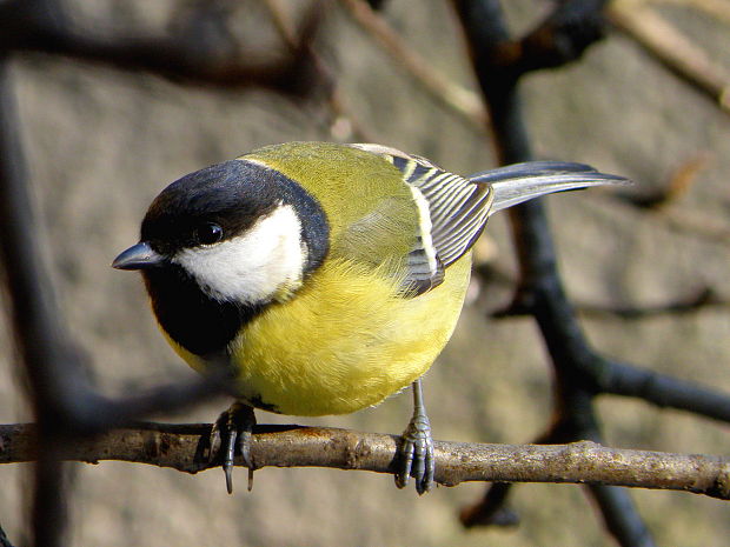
From this photo, how wide is the bird near x=324, y=277, in cm? Format: JSON
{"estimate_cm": 6.8}
